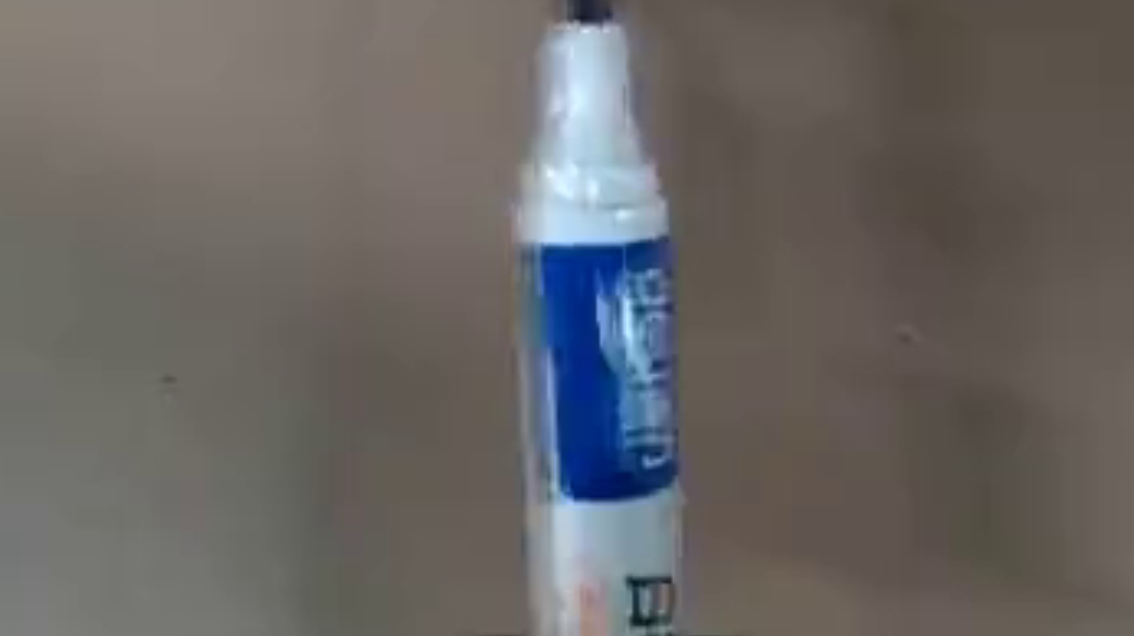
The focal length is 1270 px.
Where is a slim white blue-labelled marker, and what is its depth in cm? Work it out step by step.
Pixel: (594, 224)
Edges: (530, 496), (677, 491)
Apparent size = sqrt((677 - 530)^2 + (496 - 491)^2) = 147 px
Actual size ≈ 1.5 cm
Distance from the camera = focal length * actual size / apparent size = 1270 * 1.5 / 147 = 13.0 cm
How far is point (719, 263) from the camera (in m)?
0.184
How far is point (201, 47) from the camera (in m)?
0.204
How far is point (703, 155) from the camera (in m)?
0.179
